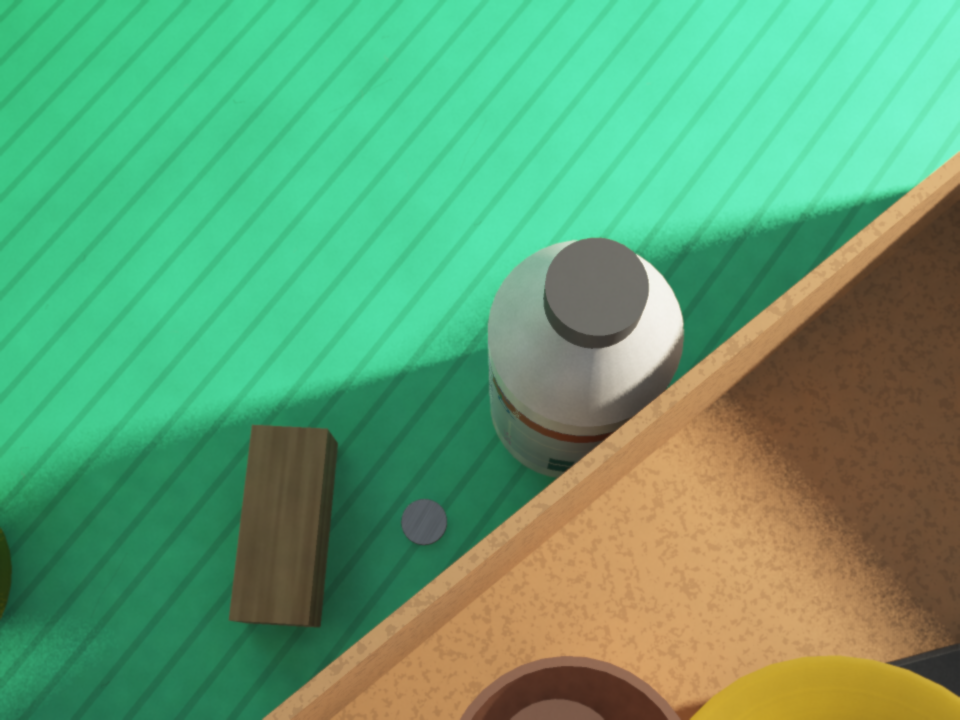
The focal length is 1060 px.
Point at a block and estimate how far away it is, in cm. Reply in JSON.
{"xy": [284, 527], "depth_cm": 39.9}
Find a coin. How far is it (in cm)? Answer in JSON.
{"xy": [424, 522], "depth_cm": 42.4}
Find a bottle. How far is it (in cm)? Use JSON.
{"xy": [578, 349], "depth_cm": 31.7}
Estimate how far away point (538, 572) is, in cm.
41.7
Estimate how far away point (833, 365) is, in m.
0.438
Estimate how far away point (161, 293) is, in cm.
45.5
